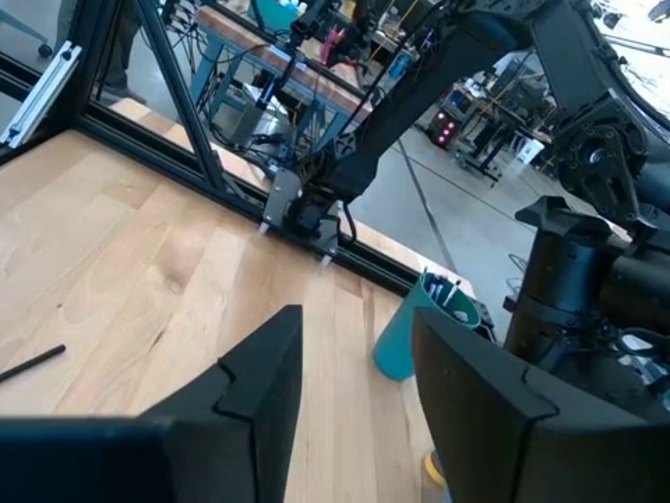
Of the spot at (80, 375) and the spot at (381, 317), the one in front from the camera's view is the spot at (80, 375).
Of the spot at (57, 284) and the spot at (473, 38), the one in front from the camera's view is the spot at (57, 284).
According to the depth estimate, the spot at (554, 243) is 0.311m from the camera.
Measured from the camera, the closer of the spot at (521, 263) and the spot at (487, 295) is the spot at (487, 295).
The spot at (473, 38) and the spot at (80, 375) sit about 0.484m from each other.
